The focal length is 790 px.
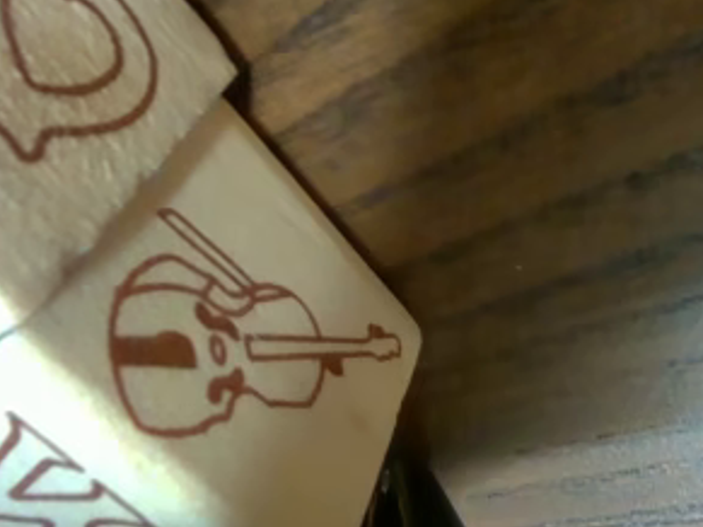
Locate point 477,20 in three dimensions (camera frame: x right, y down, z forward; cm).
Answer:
(0.9, -1.8, 5.7)

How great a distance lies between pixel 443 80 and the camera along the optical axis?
6.1cm

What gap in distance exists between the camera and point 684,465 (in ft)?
0.27

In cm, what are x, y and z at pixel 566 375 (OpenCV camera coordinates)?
(2.2, 1.1, 7.9)

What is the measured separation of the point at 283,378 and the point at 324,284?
0.033 feet

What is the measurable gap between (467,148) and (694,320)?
0.03m

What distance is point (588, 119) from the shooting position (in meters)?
0.06

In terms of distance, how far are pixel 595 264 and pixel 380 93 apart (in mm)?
24

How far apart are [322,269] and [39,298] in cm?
2.7

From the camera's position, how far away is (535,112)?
0.198 feet

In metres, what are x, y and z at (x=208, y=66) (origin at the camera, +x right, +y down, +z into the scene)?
(-0.011, -0.016, 0.063)

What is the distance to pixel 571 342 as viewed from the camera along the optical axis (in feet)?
0.25

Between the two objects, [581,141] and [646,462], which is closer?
[581,141]

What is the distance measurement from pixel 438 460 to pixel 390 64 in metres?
0.05

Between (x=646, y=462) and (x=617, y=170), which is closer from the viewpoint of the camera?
(x=617, y=170)

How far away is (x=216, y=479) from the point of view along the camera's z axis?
0.06 m

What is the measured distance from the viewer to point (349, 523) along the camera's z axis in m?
0.06

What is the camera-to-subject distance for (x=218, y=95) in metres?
0.06

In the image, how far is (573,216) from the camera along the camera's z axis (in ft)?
0.22
